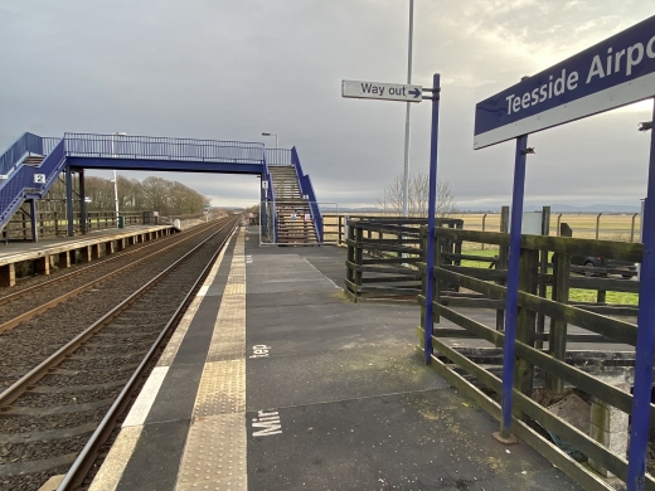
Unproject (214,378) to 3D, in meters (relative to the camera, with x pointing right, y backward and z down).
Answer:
(-1.09, -4.51, 1.31)

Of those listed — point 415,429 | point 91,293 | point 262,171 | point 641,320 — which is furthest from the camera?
point 262,171

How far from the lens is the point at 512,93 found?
3075 millimetres

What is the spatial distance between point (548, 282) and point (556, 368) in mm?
1869

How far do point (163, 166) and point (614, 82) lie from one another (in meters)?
25.7

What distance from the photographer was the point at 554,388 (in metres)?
4.01

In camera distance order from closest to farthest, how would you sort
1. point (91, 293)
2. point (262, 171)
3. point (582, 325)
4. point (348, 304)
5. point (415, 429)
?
point (582, 325) → point (415, 429) → point (348, 304) → point (91, 293) → point (262, 171)

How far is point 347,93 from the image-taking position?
4.31 meters

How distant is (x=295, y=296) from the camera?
8.92 meters

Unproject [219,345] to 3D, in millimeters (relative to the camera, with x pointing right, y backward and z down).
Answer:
(-1303, -5653, 1236)

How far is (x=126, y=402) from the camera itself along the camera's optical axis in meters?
4.53

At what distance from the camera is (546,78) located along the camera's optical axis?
2710mm

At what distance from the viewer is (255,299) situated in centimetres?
873

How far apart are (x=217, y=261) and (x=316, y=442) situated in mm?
14131

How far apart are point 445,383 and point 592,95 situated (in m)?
2.83

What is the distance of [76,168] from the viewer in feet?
80.3

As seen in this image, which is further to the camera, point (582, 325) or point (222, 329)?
point (222, 329)

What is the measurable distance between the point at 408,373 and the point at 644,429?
2.54 m

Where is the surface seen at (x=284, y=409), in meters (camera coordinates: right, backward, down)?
(-0.35, -3.74, 1.35)

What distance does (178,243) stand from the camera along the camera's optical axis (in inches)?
1107

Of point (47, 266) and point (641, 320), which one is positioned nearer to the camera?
point (641, 320)

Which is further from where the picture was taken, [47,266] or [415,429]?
[47,266]

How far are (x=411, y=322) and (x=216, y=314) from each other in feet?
10.4
